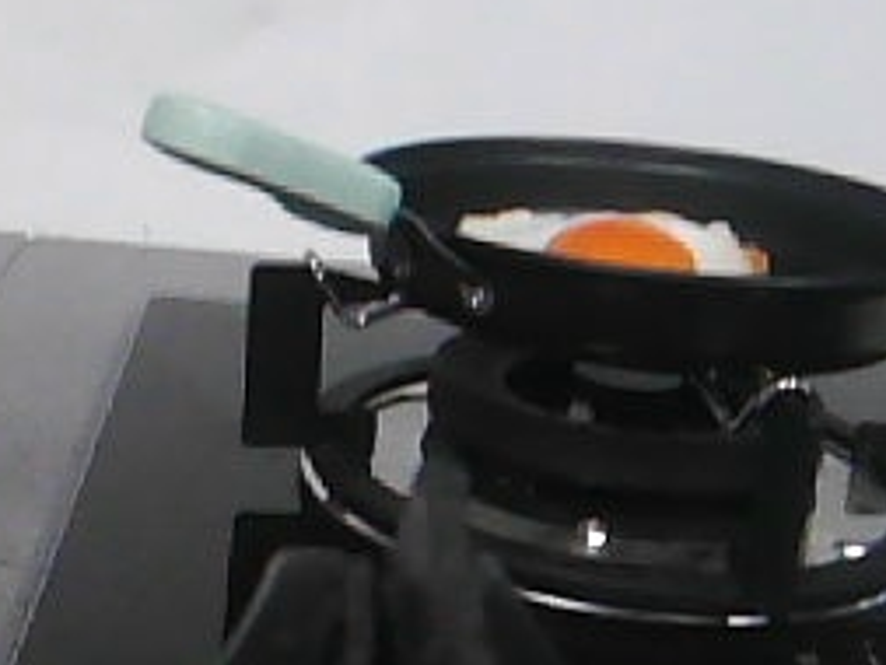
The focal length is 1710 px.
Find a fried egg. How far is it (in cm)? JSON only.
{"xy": [660, 239], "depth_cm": 44.8}
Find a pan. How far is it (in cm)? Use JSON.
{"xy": [856, 292], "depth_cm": 38.8}
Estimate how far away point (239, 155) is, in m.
0.356
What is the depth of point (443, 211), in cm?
49.8
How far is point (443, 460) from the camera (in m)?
0.451
